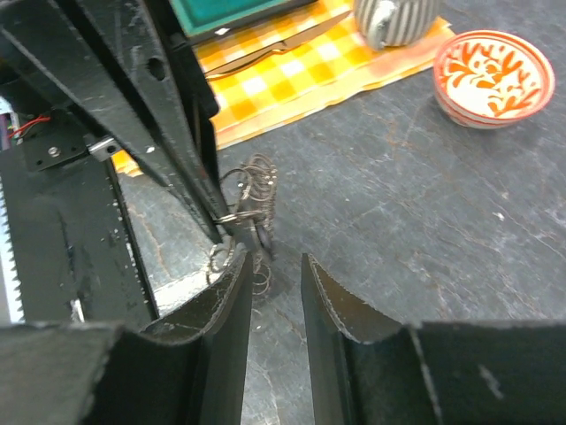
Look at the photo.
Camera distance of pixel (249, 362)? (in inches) Estimated at 12.3 inches.
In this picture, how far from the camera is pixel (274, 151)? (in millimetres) 389 millimetres, roughly.
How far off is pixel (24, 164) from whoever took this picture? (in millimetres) Close to 395 millimetres.
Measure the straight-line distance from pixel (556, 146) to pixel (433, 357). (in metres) It's about 0.456 metres.
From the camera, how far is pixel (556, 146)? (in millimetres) Depth: 375 millimetres.
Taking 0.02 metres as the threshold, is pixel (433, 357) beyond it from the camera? Yep
